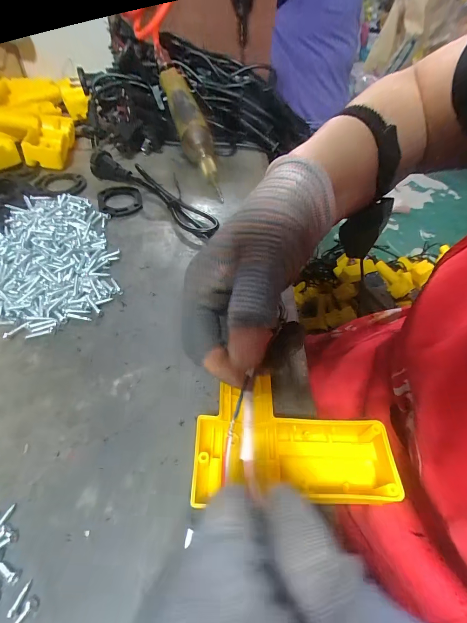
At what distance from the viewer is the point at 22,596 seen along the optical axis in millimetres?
152

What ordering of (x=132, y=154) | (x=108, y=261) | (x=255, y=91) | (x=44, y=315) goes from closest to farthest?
(x=44, y=315)
(x=108, y=261)
(x=132, y=154)
(x=255, y=91)

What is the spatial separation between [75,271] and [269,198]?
201 mm

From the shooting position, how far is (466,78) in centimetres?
22.9

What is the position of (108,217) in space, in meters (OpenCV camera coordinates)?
(-0.139, -0.104, 0.341)

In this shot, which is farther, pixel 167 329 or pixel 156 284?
pixel 156 284

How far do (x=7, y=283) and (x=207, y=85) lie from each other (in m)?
0.404

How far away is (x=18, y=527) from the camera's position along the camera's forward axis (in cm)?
17.0

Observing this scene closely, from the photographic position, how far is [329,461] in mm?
196

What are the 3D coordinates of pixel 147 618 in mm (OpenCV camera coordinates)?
(-25, 91, 91)

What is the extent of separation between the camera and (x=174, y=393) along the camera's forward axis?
0.728 feet

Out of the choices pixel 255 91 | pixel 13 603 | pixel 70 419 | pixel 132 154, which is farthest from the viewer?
pixel 255 91

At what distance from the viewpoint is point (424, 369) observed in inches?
7.76

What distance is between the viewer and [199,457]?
6.88 inches

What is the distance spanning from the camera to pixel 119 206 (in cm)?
35.4

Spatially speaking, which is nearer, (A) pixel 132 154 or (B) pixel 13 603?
(B) pixel 13 603

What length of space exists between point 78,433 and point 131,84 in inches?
18.35

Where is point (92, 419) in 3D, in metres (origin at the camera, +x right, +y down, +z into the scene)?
(-0.095, 0.073, 0.207)

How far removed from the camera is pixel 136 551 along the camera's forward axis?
0.167m

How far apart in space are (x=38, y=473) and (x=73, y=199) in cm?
29.1

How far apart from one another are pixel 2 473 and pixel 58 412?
4.3 cm

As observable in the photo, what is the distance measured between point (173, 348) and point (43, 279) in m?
0.134

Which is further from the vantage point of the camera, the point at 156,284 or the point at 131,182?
the point at 131,182
